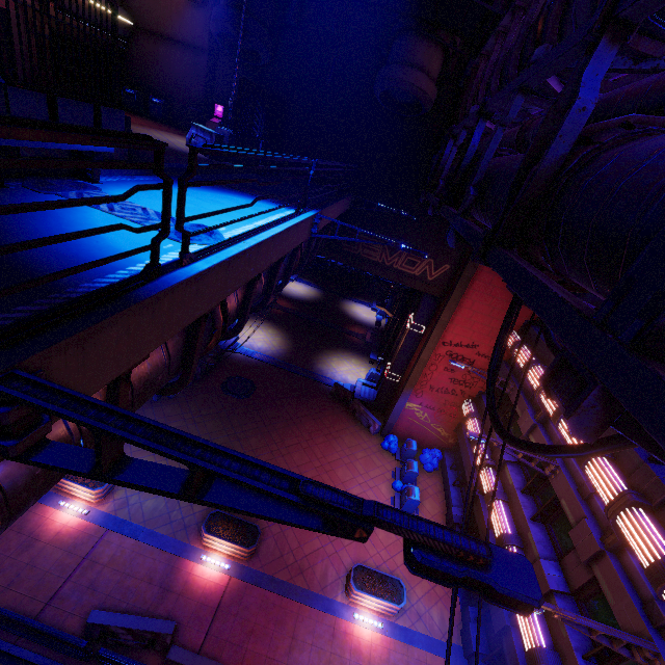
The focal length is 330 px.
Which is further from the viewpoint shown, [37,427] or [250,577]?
[250,577]

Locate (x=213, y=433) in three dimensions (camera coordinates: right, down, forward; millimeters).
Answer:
(-6334, 5394, 17703)

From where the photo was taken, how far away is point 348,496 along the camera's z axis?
1.87 metres

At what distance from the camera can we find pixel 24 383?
1.93m

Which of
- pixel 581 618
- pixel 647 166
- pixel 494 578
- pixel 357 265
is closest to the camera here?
pixel 494 578

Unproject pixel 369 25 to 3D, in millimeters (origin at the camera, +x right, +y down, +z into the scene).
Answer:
(1648, -13722, 14859)

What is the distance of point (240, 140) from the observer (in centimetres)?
1288

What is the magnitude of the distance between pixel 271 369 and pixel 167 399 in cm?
717

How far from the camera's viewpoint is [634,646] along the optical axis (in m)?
7.30

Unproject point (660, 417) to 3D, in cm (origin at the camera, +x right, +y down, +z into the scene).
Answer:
(125, 32, 127)

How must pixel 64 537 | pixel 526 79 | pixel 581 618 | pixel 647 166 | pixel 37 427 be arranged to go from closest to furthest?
pixel 37 427 → pixel 647 166 → pixel 526 79 → pixel 581 618 → pixel 64 537

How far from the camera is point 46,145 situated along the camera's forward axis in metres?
4.80

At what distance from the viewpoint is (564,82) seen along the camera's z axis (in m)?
5.89

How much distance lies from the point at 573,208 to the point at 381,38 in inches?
674

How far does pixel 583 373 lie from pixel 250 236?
191 inches

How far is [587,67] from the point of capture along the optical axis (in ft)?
9.78

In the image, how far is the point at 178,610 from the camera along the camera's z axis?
11.2 metres

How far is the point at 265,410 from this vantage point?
20.2 meters

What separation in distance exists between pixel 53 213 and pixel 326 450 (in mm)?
17162

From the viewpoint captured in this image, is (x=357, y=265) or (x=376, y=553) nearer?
(x=376, y=553)

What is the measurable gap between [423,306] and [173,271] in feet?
56.9

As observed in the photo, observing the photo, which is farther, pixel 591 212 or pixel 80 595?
pixel 80 595

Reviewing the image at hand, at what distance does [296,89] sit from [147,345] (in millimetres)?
17593
